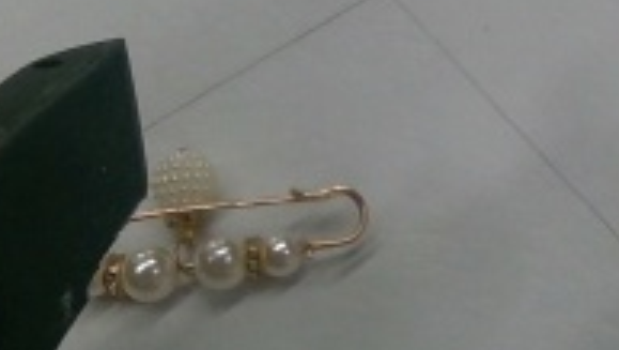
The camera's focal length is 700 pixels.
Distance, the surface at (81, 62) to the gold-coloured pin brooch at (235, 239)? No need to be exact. 5 cm
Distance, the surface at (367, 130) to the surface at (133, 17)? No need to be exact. 6 cm
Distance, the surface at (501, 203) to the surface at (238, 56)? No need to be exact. 6 cm
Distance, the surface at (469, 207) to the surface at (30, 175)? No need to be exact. 8 cm
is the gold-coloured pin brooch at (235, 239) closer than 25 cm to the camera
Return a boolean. true
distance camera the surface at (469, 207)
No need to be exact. 13 cm
